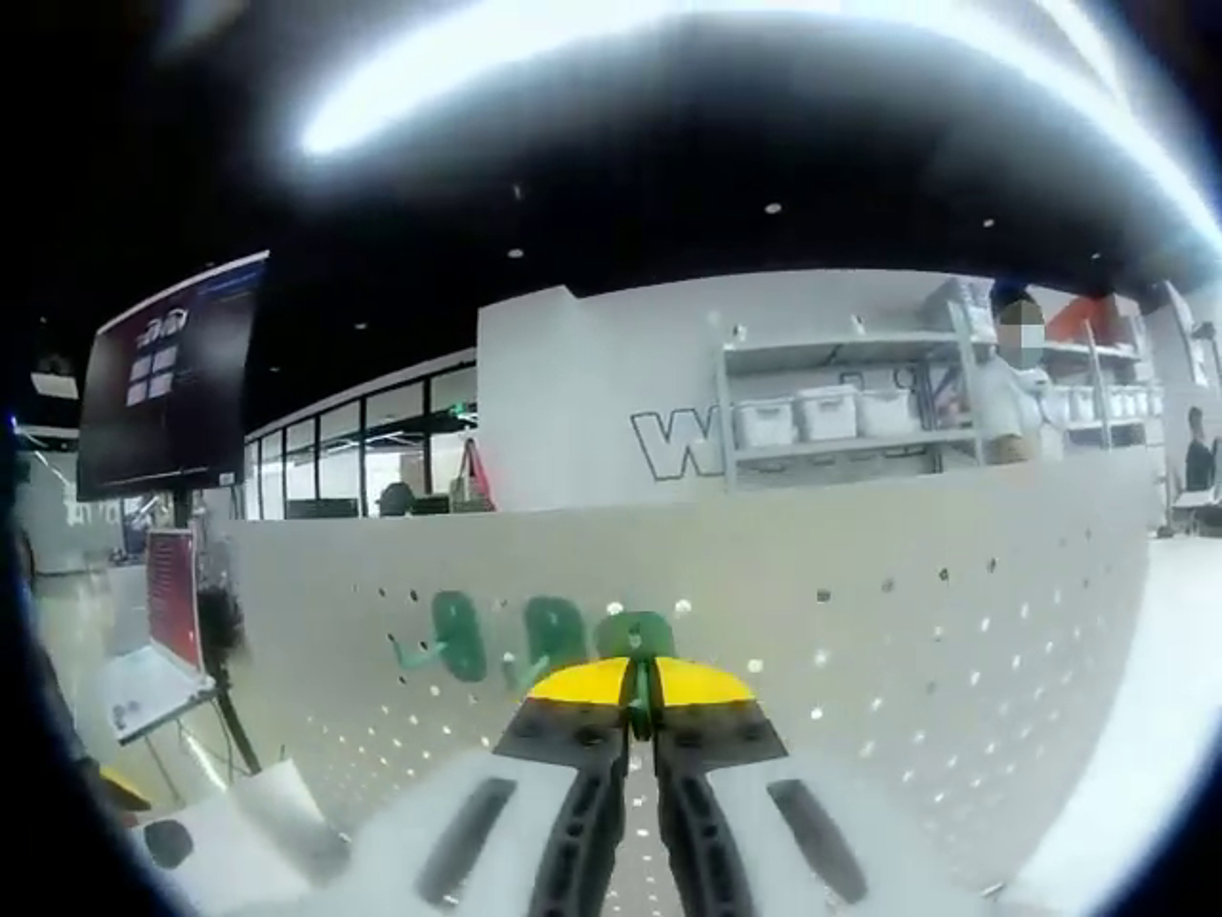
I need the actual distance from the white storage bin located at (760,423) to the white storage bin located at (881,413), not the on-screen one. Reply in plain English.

Best guess: 684 mm.

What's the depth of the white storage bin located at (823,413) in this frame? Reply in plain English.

It's about 1876 mm away.

